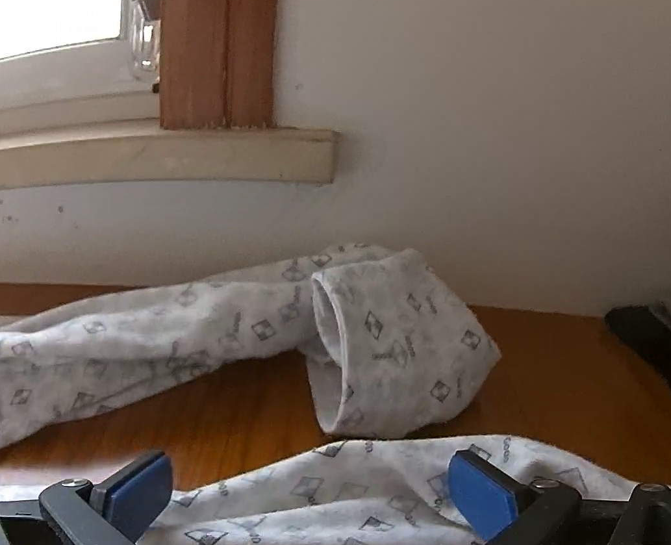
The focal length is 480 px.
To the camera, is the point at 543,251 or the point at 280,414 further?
the point at 543,251

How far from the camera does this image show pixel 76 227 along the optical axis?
30.0 cm

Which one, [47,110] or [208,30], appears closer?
[208,30]

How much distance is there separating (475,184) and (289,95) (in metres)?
0.124

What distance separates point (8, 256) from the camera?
307 millimetres

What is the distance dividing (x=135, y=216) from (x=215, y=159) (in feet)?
0.283

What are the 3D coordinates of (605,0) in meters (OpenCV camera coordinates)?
(0.179, -0.189, 0.250)

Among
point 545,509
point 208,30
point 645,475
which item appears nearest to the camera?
point 545,509

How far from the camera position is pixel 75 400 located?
0.589 ft

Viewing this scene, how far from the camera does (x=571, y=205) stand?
291mm

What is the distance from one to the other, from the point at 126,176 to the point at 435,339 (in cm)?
18.5

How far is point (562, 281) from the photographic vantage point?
309mm

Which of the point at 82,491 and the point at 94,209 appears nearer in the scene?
the point at 82,491

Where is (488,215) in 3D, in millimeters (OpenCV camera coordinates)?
(96, -38, 295)

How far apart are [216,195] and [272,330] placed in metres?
0.113

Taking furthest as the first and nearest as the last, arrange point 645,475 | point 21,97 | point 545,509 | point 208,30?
point 21,97 > point 208,30 > point 645,475 > point 545,509

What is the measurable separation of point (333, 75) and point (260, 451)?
20.8 centimetres

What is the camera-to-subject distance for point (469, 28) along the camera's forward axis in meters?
0.258

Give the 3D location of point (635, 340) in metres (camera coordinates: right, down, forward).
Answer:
(0.202, 0.038, 0.277)

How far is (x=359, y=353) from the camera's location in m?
0.187

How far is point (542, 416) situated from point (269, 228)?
19.2cm

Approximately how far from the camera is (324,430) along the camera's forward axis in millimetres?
189

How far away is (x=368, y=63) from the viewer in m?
0.265
